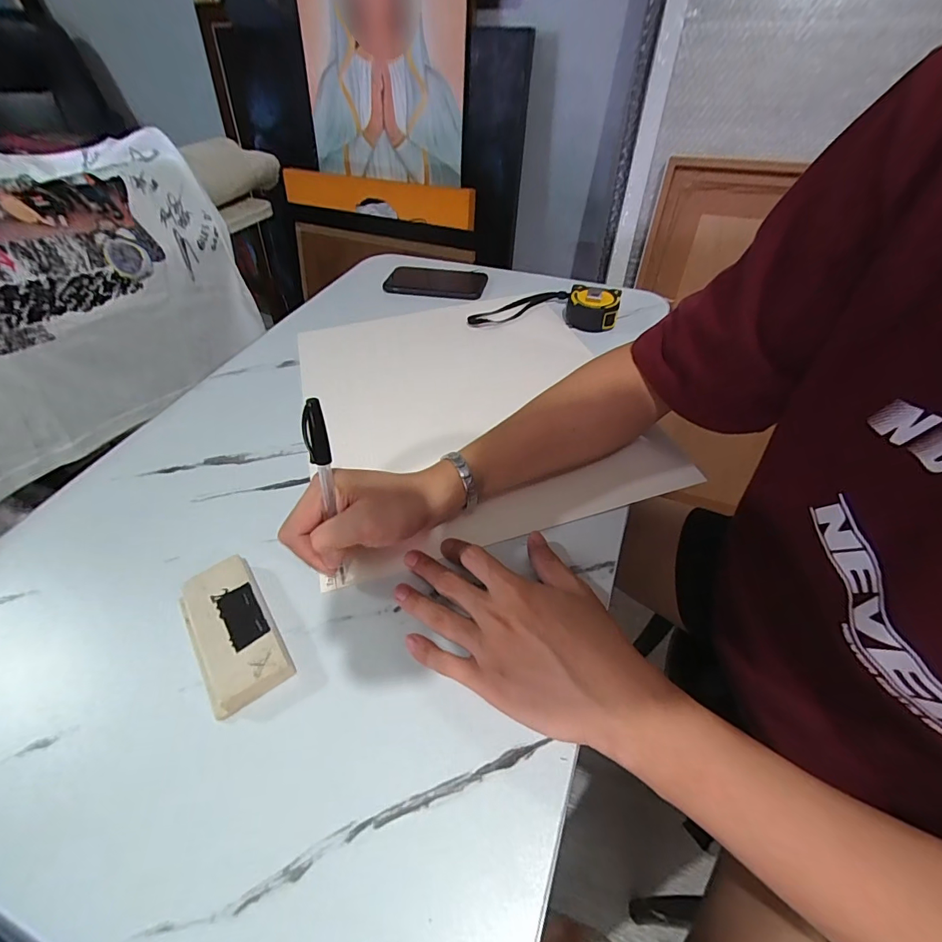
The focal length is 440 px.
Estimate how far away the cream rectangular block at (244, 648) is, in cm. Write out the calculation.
Endpoints: (202, 571), (259, 699)
True size: about 9.8 cm
Size in the image = sqrt((259 - 202)^2 + (699 - 571)^2) = 140 px
Depth = focal length * true size / size in the image = 440 * 9.8 / 140 = 30.8 cm
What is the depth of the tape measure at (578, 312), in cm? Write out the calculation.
Endpoints: (468, 315), (615, 323)
True size: about 19.9 cm
Size in the image = sqrt((615 - 468)^2 + (323 - 315)^2) = 147 px
Depth = focal length * true size / size in the image = 440 * 19.9 / 147 = 59.6 cm
